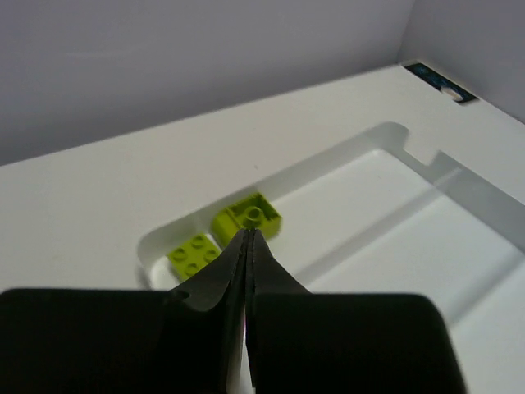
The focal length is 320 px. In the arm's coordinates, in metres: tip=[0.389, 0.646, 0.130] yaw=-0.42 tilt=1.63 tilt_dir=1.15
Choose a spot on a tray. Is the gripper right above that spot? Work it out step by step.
Tray: pixel (385, 213)
Where the gripper would land: (252, 321)
Gap right in the picture ≈ 0.113 m
Gap up in the picture ≈ 0.094 m
Picture right, in the arm's axes = (cos(yaw), sin(yaw)) = (cos(-0.42), sin(-0.42)) = (0.913, -0.408)
Picture up, in the arm's axes = (-sin(yaw), cos(yaw)) = (0.408, 0.913)
Move = gap right × picture right + gap up × picture up = 0.113 × (0.913, -0.408) + 0.094 × (0.408, 0.913) = (0.142, 0.040) m
Goal = tip + move = (0.389, 0.646) + (0.142, 0.040) = (0.531, 0.686) m
Length of the move = √(0.142² + 0.040²) = 0.148 m
Lined up (within 0.02 m)? 0.148 ≥ 0.02, so no
